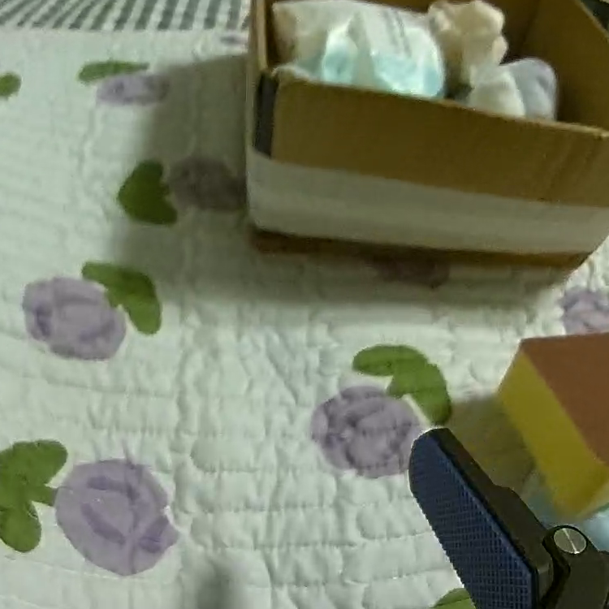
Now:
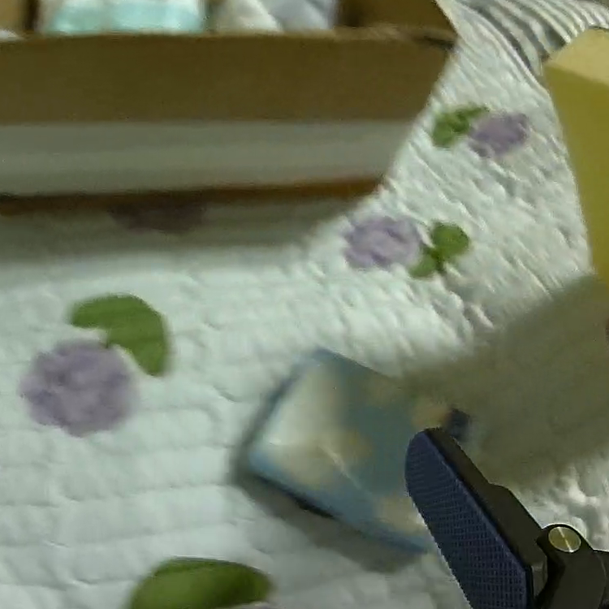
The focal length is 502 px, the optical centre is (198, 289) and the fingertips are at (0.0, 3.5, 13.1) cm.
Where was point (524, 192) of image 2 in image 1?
out of view
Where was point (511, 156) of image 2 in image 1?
out of view
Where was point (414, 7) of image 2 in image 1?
out of view
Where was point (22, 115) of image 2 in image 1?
[332, 159]
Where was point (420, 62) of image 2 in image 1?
out of view
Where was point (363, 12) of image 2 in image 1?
[574, 94]
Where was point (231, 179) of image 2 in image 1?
[484, 244]
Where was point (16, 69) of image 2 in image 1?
[334, 113]
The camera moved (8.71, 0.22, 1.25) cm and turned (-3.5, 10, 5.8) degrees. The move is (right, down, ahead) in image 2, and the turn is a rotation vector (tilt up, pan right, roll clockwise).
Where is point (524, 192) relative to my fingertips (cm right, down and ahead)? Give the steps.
Same point in image 1: out of view, so can't triangulate
Depth by eye ≈ 23.3 cm
Right of the camera ≈ 18.2 cm
Down from the camera ≈ -5.4 cm
Offset = (right, down, depth) - fingertips = (18.2, -5.4, 23.3) - (0.0, 3.5, 13.1) = (18.2, -8.9, 10.2) cm
Would closing now pinch that exact spot? no
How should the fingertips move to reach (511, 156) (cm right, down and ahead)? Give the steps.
Same point in image 1: out of view, so can't triangulate
Depth by eye ≈ 24.5 cm
Right of the camera ≈ 18.3 cm
Down from the camera ≈ -7.8 cm
Offset = (right, down, depth) - fingertips = (18.3, -7.8, 24.5) - (0.0, 3.5, 13.1) = (18.3, -11.3, 11.4) cm
Would closing now pinch that exact spot? no
